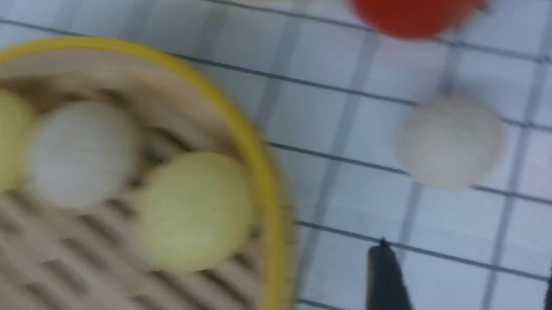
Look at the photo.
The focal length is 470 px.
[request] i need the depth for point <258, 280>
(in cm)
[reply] Roughly 22.6 centimeters
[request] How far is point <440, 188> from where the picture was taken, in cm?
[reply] Roughly 23.6 centimeters
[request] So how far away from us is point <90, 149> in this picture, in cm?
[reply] Roughly 22.7 centimeters
